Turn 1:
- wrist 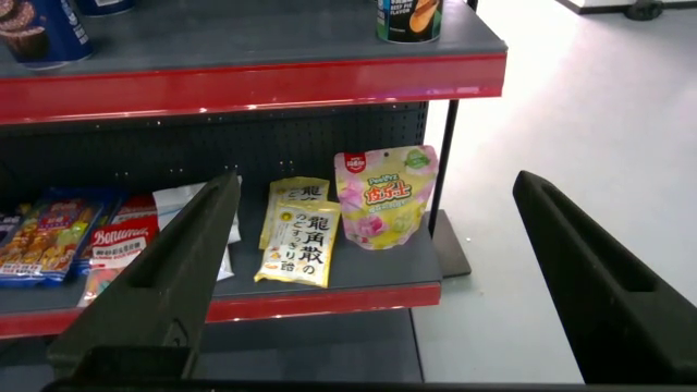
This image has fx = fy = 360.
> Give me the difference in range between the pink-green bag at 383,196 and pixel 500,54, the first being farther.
around 0.281 metres
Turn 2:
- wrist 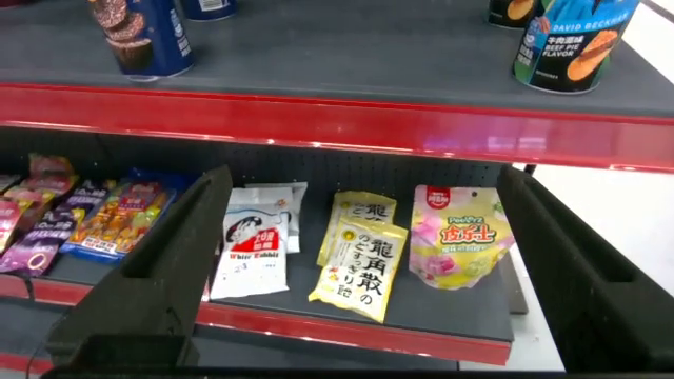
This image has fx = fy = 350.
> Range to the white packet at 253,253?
around 0.633 metres
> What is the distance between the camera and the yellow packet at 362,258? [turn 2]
around 0.632 metres
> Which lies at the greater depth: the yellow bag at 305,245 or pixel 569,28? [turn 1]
pixel 569,28
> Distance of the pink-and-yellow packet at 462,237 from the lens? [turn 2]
around 0.535 metres
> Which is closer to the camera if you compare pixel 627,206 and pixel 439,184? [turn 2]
pixel 439,184
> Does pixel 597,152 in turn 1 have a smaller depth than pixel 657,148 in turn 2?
no
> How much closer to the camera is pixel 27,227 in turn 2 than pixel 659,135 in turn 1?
1.045 metres
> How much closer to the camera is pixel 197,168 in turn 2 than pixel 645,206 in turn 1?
0.698 metres
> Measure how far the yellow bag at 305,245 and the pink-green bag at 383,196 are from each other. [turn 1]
around 0.179 metres
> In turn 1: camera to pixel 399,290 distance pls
around 0.634 metres
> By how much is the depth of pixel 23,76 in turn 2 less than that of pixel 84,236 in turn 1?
0.378 metres
